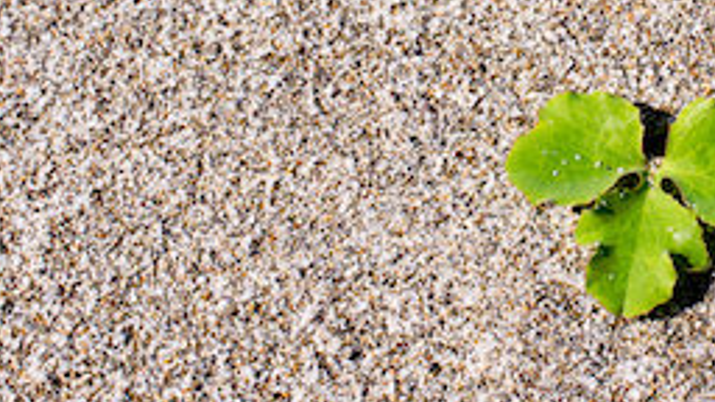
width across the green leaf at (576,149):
0.023 meters.
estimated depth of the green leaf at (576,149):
0.418 meters.
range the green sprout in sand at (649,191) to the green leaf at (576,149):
0.018 meters.
